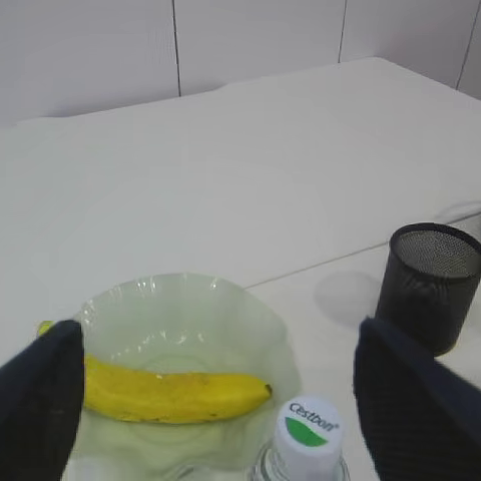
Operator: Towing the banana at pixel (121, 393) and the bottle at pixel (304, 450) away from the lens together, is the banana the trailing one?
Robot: No.
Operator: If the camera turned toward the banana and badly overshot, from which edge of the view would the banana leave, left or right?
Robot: Right.
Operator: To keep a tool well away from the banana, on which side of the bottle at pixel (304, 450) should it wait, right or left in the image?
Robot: Right.
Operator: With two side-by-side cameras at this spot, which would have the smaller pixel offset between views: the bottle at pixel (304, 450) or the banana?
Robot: The banana.
